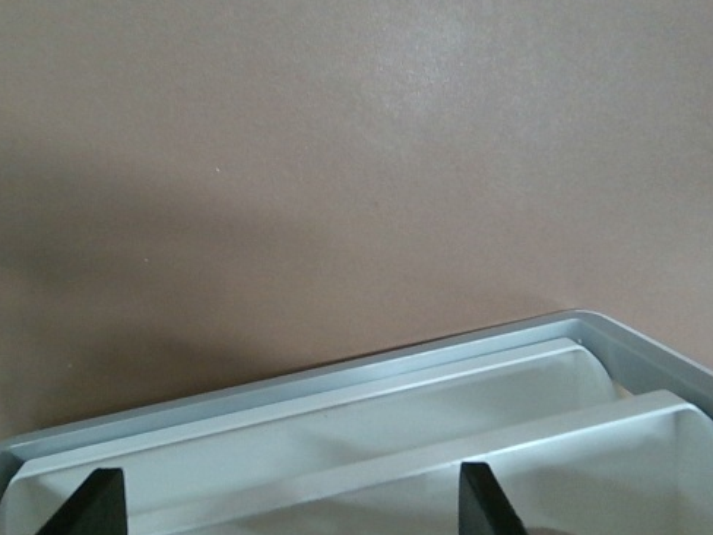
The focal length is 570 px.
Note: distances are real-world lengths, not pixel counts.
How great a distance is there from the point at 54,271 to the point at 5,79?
0.259ft

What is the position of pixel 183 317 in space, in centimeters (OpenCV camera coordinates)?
(-7.7, 2.2, 24.9)

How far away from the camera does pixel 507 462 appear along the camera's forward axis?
0.174 meters

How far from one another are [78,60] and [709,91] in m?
0.268

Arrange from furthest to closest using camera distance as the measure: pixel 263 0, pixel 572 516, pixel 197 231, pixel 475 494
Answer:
pixel 197 231
pixel 263 0
pixel 572 516
pixel 475 494

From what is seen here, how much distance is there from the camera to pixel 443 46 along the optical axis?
23.5 cm

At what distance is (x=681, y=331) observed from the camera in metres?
0.285

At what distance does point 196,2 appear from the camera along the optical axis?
21.7 centimetres

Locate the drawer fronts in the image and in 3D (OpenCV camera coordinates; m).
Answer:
[342,493], at (-0.004, 0.067, 0.167)

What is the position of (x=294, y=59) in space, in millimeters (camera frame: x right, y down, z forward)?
(-25, -84, 228)

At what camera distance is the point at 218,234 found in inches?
9.52

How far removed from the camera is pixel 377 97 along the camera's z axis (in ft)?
0.775

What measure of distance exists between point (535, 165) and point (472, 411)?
0.362 feet

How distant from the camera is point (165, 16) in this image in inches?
8.53

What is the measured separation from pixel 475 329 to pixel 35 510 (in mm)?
206

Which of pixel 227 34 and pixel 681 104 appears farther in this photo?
pixel 681 104

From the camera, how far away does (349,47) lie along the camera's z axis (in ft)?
0.753

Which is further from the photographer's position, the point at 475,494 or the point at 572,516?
the point at 572,516
